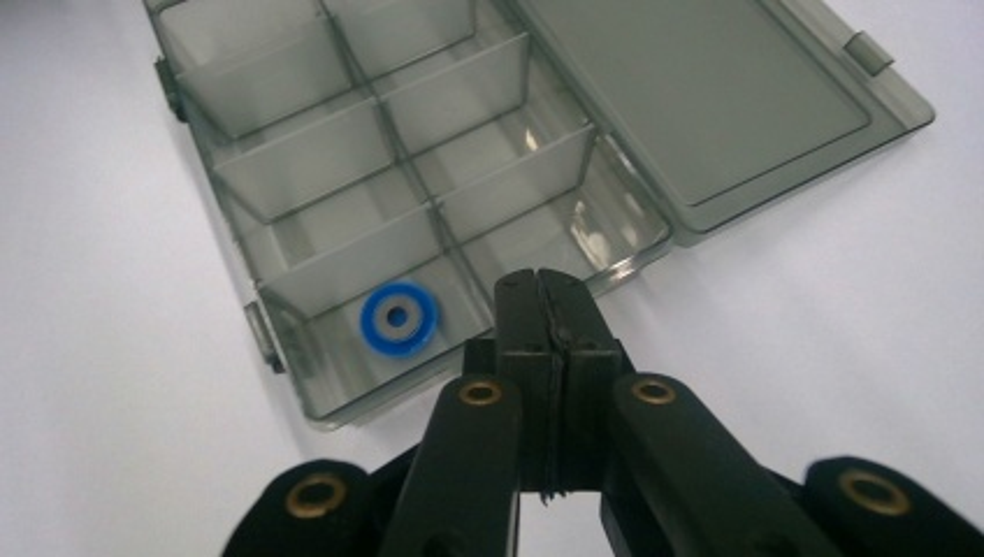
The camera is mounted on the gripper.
In the image, which direction should the lid @ 743,93 be nudged to increase its distance from the blue disc @ 398,319, right or left?
a) right b) left
a
If a line-scan sensor read this frame column by column starting from the left edge, which would it capture first, the lid @ 743,93 or the blue disc @ 398,319?
a) the blue disc b) the lid
a
